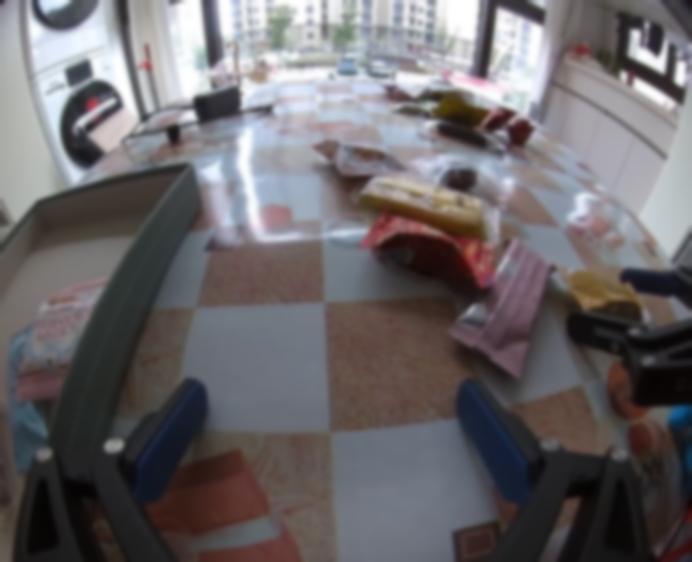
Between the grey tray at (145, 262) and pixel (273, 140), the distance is 20.7 cm.
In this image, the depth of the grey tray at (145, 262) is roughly 12.3 cm.
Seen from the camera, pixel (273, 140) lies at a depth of 27.7 cm.
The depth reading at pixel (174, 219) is 15.3 cm.
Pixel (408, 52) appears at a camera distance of 241.8 cm.
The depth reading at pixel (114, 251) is 16.0 cm.
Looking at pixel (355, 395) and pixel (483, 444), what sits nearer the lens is pixel (483, 444).
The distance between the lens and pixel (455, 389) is 11.3 cm.
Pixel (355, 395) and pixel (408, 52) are 347.7 cm apart.
